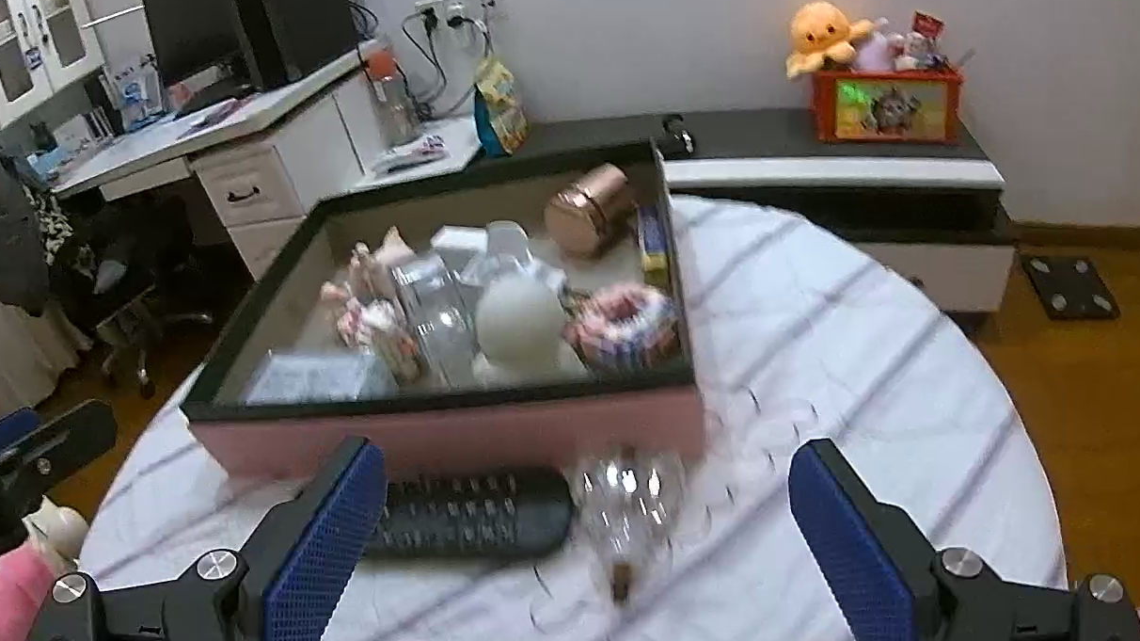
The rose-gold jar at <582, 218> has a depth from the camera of 38cm.
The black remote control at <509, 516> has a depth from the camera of 24cm.
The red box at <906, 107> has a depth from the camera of 104cm.
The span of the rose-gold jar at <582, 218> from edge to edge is 5cm.
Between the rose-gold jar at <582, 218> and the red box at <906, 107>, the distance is 100cm.
